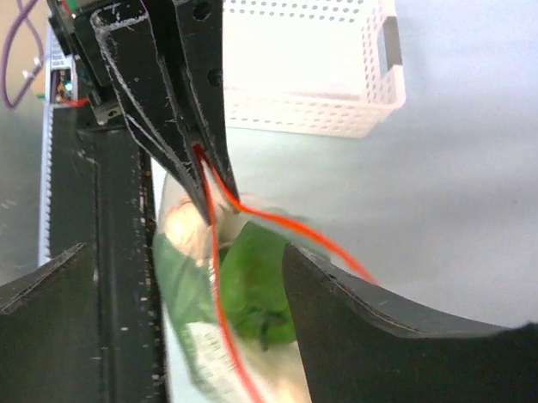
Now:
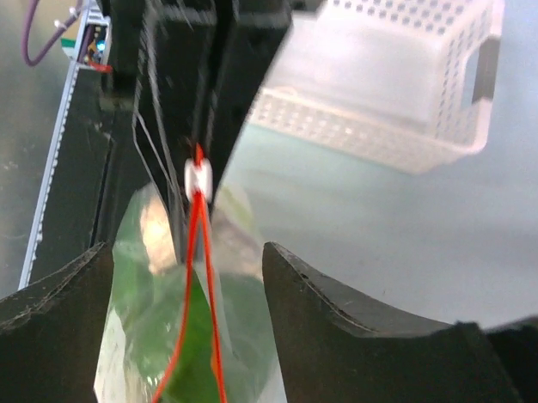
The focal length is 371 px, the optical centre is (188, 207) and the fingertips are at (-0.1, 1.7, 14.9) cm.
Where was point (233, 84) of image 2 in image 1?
[198, 55]
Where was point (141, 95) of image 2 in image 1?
[120, 97]
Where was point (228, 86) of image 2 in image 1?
[195, 59]
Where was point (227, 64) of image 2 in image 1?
[184, 41]
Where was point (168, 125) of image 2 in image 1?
[151, 116]
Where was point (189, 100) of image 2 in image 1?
[160, 89]
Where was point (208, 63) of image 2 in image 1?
[161, 52]
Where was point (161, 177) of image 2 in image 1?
[165, 160]
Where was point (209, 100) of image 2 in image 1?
[182, 78]
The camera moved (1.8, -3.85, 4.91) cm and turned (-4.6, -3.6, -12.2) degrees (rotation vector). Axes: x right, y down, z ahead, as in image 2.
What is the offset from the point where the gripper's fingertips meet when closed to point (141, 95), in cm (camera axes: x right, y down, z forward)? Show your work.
In image 1: (120, 97)
Lens distortion: small
Without the rotation = (120, 97) rotated by (4.6, 3.6, 12.2) degrees = (170, 55)
Shift in y = 55 - 95 = -40 px
Pixels from centre = 55 - 207 = -152 px
Depth = (focal length * move down - pixels from centre * move ahead) / shift = (371 * (-3.85) - (-152) * 4.91) / (-40) = (-1428.35 - (-746.32)) / (-40) = -682.03 / (-40) = 17.1 cm
Right of the camera = (x - centre x) * depth / focal length = (141 - 188) * 17.1 / 371 = -2.2 cm
Down from the camera = (y - centre y) * depth / focal length = (95 - 207) * 17.1 / 371 = -5.2 cm
From the fingertips = (right, down, depth) - fingertips = (-2.2, -5.2, 17.1) - (-0.1, 1.7, 14.9) = (-2.1, -6.9, 2.2) cm
Would closing now pinch that exact spot? no
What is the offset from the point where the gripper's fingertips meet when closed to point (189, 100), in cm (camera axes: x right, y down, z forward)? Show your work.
In image 1: (160, 89)
Lens distortion: small
Without the rotation = (160, 89) rotated by (4.6, 3.6, 12.2) degrees = (212, 55)
Shift in y = 55 - 100 = -45 px
Pixels from centre = 55 - 207 = -152 px
Depth = (focal length * move down - pixels from centre * move ahead) / shift = (371 * (-3.85) - (-152) * 4.91) / (-45) = (-1428.35 - (-746.32)) / (-45) = -682.03 / (-45) = 15.2 cm
Right of the camera = (x - centre x) * depth / focal length = (189 - 188) * 15.2 / 371 = 0.0 cm
Down from the camera = (y - centre y) * depth / focal length = (100 - 207) * 15.2 / 371 = -4.4 cm
From the fingertips = (right, down, depth) - fingertips = (0.0, -4.4, 15.2) - (-0.1, 1.7, 14.9) = (0.1, -6.1, 0.3) cm
Would closing now pinch that exact spot? no
